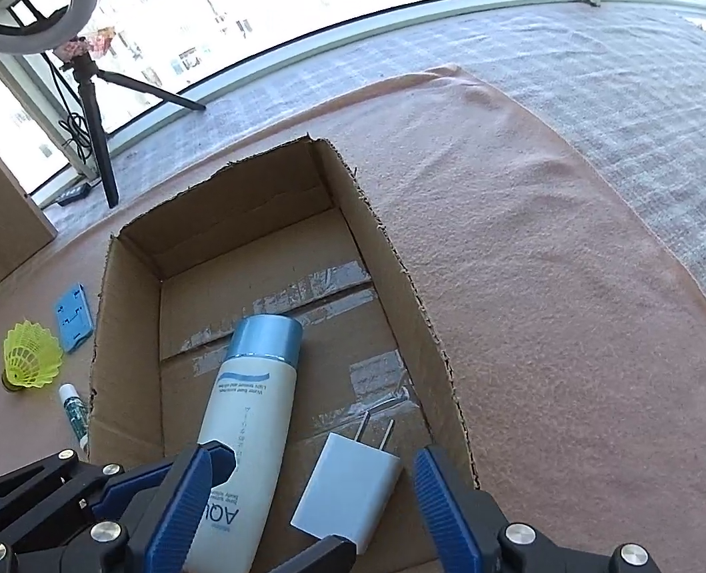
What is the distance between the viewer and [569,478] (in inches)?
6.35

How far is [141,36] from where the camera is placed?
450 mm

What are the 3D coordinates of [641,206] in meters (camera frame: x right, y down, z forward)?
(0.213, -0.067, 0.245)

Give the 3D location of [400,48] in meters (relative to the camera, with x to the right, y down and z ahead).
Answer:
(0.069, -0.316, 0.476)

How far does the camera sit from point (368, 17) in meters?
0.531

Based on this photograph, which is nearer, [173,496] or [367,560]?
[173,496]

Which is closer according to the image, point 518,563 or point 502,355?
point 518,563

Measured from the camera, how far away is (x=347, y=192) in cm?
24.6

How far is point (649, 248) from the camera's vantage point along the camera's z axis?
8.72 inches

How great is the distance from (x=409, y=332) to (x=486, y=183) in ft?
0.505

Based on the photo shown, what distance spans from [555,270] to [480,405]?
9.8 cm

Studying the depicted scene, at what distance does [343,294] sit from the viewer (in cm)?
25.0

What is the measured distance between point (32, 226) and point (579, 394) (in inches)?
23.58

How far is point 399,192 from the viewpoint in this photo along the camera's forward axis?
300mm

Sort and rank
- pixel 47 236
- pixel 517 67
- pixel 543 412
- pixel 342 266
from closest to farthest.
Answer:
pixel 543 412 < pixel 342 266 < pixel 517 67 < pixel 47 236

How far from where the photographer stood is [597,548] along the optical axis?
0.137 m

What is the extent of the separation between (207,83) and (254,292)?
0.425 meters
